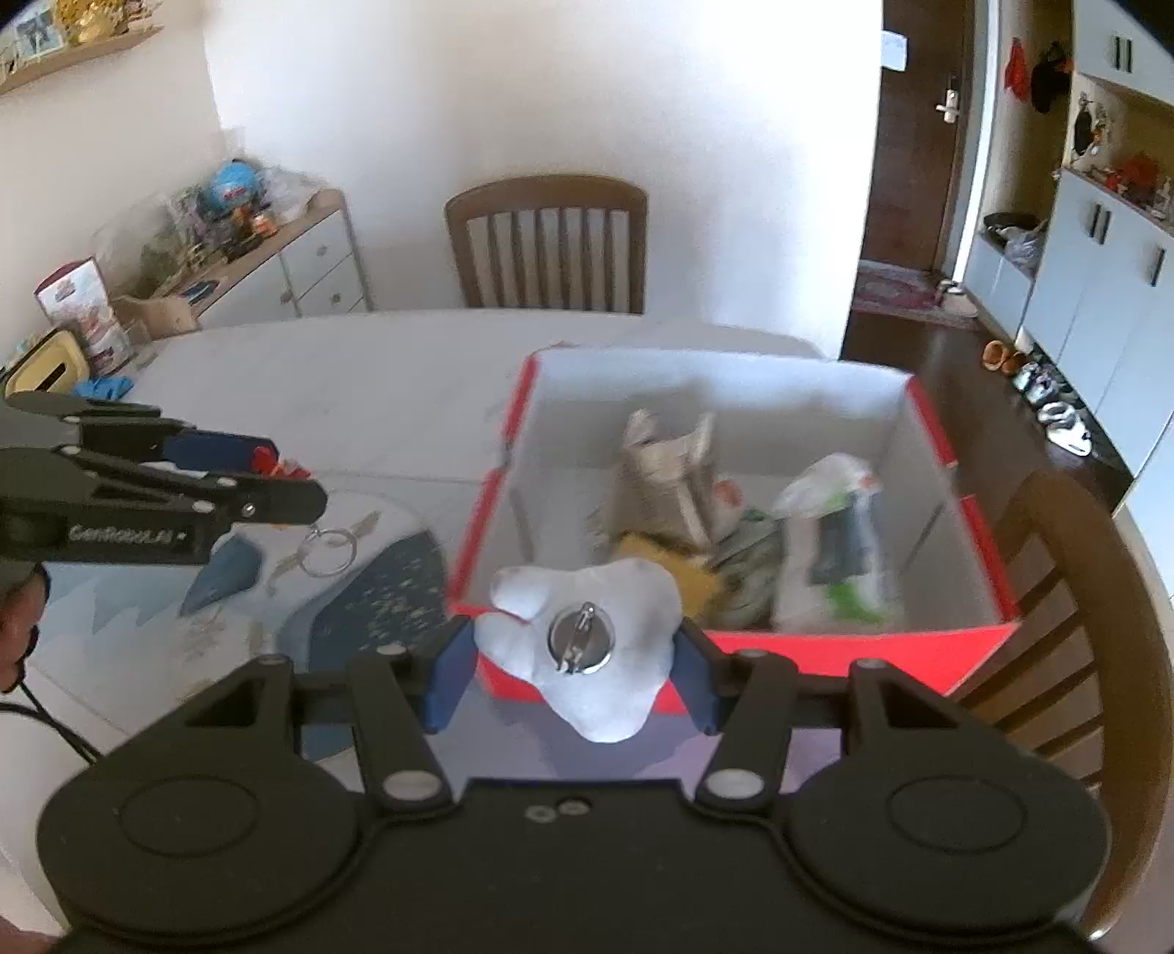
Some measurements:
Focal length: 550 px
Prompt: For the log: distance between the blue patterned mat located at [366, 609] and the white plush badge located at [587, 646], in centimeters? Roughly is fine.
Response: About 29 centimeters, straight-line.

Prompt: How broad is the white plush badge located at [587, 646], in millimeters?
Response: About 52 millimeters, judging by the image.

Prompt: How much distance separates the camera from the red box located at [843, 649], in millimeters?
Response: 217 millimeters from the camera.

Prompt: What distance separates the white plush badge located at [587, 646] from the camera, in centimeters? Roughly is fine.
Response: Estimated at 13 centimeters.

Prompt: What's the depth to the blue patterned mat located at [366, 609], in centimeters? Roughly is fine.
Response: Close to 37 centimeters.

